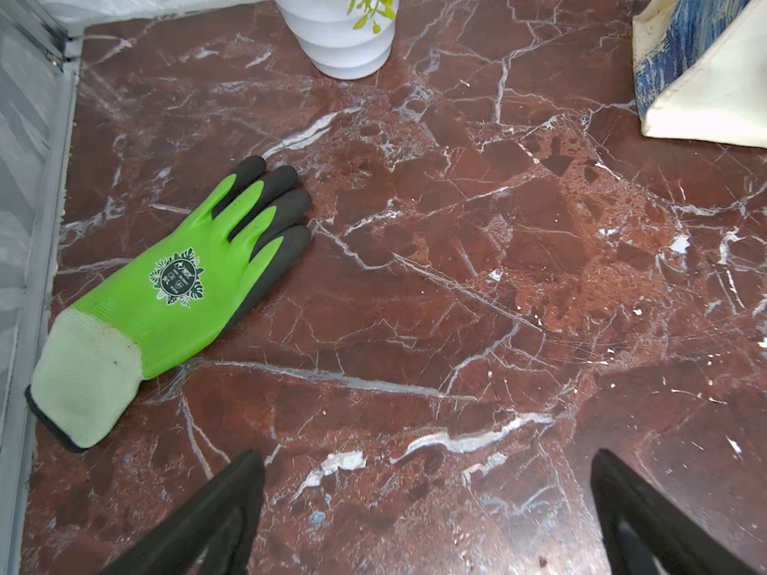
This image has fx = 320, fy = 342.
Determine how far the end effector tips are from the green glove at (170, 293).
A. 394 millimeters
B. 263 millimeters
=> B. 263 millimeters
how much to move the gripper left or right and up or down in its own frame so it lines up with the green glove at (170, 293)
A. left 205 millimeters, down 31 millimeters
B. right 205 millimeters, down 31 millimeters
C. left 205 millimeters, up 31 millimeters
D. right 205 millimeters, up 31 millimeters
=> A. left 205 millimeters, down 31 millimeters
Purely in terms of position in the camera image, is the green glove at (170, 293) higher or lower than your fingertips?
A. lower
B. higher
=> B. higher
